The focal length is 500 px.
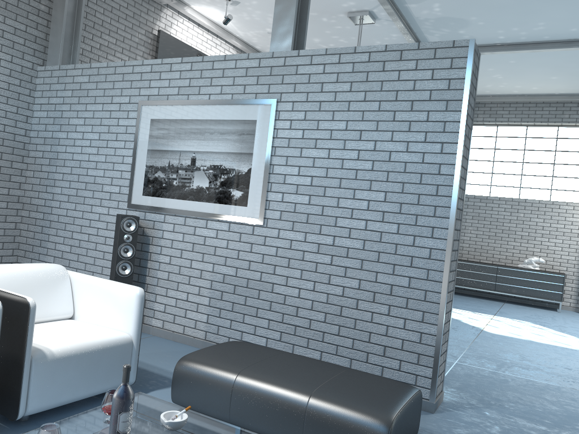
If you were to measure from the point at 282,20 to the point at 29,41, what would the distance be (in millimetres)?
2994

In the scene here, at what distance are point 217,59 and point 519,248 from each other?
773 cm

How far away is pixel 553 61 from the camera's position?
7.72 meters

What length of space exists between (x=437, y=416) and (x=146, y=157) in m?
3.23

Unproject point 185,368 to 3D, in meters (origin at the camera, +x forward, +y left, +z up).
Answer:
(2.82, 0.58, -0.85)

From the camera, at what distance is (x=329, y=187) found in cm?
376

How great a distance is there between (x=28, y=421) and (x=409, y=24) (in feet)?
21.1

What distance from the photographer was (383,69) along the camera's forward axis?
142 inches

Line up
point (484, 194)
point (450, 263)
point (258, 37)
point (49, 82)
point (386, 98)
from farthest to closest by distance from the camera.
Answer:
point (484, 194)
point (258, 37)
point (49, 82)
point (386, 98)
point (450, 263)

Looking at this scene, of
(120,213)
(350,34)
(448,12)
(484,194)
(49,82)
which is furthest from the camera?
(484,194)

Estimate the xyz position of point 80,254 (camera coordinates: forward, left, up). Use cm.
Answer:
(498, 207, -37)

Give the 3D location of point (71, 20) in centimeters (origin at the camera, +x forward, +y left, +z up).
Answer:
(549, 239, 216)

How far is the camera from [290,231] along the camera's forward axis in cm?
389

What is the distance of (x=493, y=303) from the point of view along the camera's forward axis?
9.13 meters

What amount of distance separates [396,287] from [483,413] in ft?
3.38

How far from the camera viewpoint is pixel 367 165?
143 inches

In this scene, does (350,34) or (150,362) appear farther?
(350,34)

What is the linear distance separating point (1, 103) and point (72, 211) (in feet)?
4.39

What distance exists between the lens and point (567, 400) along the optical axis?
3929mm

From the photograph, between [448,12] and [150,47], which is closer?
[448,12]

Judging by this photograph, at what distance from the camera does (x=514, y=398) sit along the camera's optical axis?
3.84 meters

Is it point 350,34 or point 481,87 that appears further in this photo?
point 481,87

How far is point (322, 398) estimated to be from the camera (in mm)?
2467
